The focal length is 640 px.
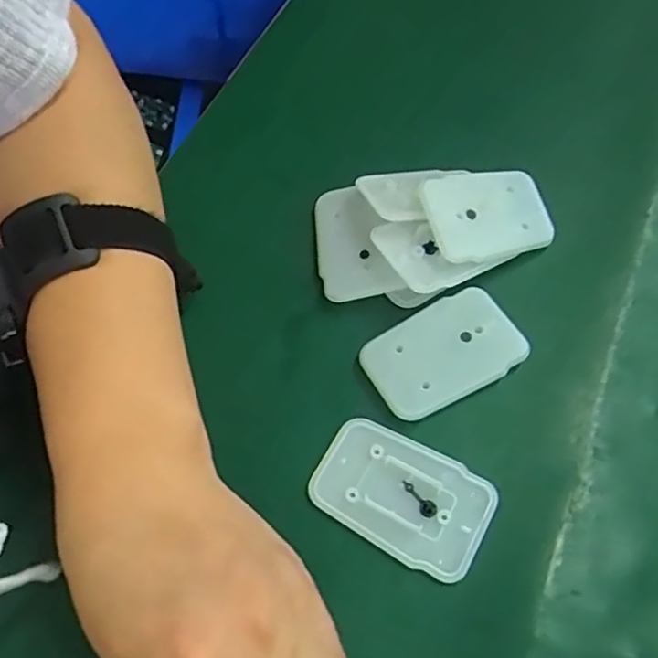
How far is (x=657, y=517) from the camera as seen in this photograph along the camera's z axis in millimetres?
244

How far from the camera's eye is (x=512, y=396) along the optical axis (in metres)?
0.275

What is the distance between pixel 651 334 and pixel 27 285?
261mm

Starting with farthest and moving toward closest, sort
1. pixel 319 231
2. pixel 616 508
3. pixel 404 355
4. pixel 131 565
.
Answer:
pixel 319 231
pixel 404 355
pixel 616 508
pixel 131 565

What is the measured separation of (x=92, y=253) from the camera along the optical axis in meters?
0.239

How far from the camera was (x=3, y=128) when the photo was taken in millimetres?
249

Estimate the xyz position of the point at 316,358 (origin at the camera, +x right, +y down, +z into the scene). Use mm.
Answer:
(-6, 13, 287)

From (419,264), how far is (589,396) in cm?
9.3

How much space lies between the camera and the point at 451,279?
0.286 m

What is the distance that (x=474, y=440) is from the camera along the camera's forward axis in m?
0.265

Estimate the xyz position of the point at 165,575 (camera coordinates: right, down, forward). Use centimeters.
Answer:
(-4.8, 7.3, 18.9)

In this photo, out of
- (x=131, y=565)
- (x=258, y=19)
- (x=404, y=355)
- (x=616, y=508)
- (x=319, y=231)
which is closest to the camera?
(x=131, y=565)

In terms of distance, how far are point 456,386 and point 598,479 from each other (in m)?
0.066

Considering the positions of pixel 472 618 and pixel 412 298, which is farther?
pixel 412 298

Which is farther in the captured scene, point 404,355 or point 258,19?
point 258,19

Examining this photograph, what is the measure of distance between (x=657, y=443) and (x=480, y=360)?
3.05 inches

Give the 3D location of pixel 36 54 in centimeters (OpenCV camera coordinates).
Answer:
(-10.9, -10.3, 23.7)

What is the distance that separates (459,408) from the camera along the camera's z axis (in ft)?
0.885

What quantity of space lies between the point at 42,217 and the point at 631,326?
252 millimetres

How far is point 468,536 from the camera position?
24.6 centimetres

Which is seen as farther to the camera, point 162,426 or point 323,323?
point 323,323

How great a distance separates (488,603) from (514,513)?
35mm

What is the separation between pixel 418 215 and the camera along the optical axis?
29.5 centimetres
